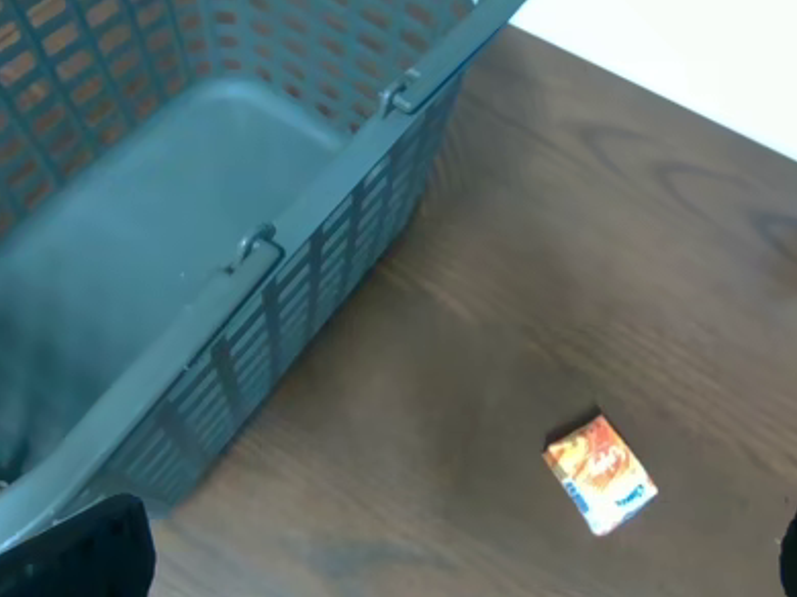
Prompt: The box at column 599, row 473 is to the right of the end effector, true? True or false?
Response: true

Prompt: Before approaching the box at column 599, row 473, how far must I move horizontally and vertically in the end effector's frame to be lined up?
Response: It's 100 mm right and 257 mm down.

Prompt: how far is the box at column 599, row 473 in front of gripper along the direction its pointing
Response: Estimated 310 mm.

